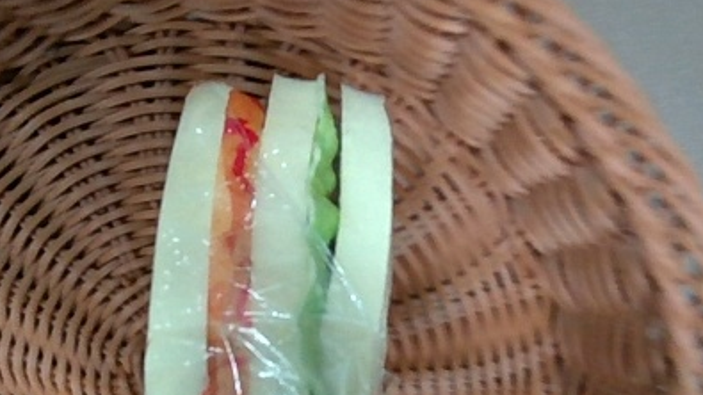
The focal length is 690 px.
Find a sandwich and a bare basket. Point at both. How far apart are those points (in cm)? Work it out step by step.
Sandwich: pixel (264, 362), depth ≈ 12.7 cm
Bare basket: pixel (15, 11), depth ≈ 18.3 cm
Offset in the image plane ≈ 11.2 cm
Depth offset = 18.3 − 12.7 = 5.6 cm
Distance = √(offset in the image plane² + depth offset²) = √(11.2² + 5.6²) = 12.5 cm
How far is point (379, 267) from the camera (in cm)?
13.9
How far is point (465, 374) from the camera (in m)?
0.21
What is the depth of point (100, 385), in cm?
22.0
